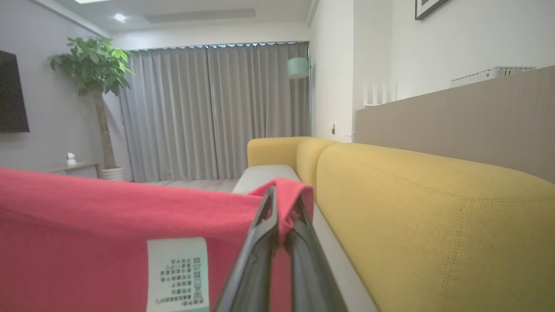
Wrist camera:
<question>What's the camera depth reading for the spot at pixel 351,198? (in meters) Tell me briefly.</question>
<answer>Close to 0.77 m.</answer>
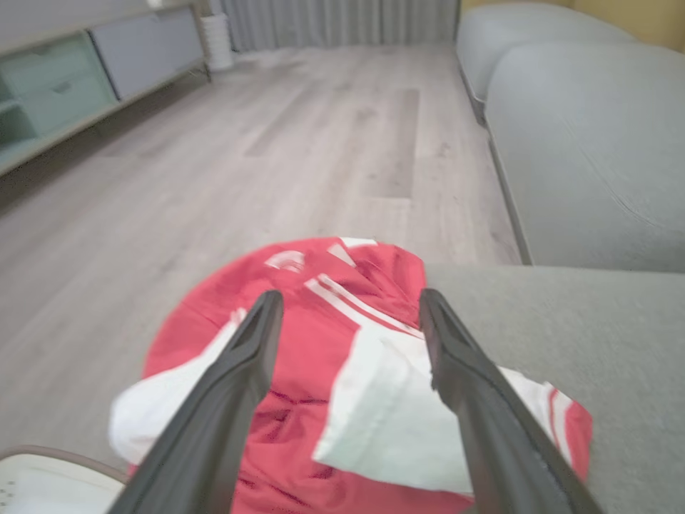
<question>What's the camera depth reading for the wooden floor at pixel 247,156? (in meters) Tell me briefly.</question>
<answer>Close to 1.50 m.</answer>
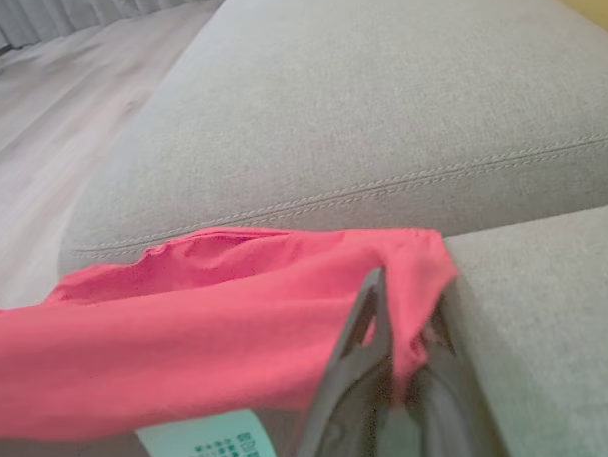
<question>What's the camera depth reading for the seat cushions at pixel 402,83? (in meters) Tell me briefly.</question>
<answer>Close to 0.42 m.</answer>
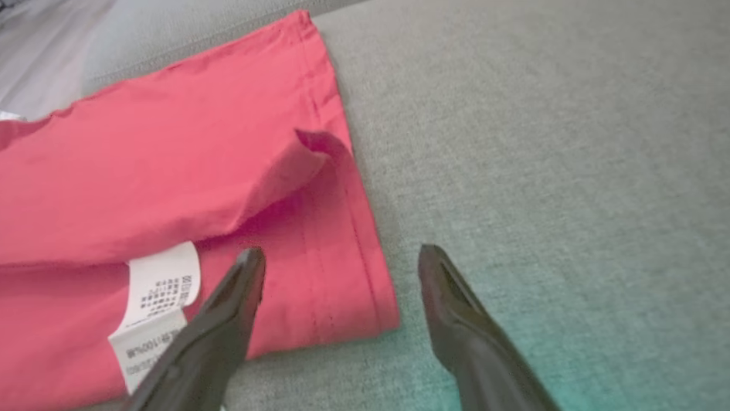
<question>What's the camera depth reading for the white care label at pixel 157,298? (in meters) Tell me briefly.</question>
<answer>Close to 0.12 m.</answer>
